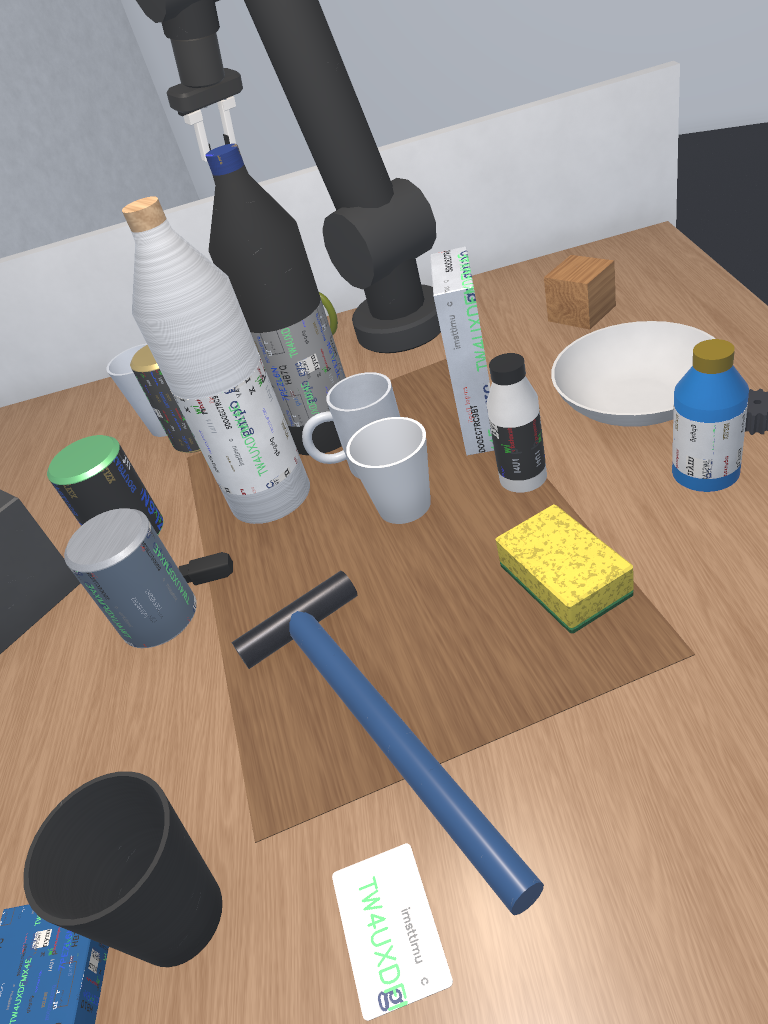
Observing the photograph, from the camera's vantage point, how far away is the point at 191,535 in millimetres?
770

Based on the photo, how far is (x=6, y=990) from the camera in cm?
44.8

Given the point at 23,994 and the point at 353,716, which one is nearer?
the point at 23,994

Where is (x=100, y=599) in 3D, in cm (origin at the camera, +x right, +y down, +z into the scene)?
(-23.7, 7.3, 62.0)

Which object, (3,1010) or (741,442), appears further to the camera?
(741,442)

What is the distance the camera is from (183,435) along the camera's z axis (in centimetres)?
86.3

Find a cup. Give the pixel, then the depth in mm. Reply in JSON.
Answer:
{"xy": [110, 862], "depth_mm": 465}

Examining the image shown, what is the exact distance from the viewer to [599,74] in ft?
10.83

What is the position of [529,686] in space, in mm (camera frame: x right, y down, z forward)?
(107, 128, 543)

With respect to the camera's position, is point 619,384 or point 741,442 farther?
point 619,384

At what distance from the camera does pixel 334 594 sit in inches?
24.71

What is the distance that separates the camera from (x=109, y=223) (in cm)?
369.0

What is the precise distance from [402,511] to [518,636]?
17.3 centimetres

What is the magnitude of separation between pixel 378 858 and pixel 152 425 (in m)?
0.62

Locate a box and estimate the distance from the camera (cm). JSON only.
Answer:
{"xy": [463, 345], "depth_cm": 67.3}

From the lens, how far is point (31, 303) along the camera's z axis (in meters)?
1.01

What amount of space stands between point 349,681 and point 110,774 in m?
0.18

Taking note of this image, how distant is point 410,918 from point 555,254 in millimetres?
882

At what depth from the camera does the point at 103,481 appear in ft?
2.33
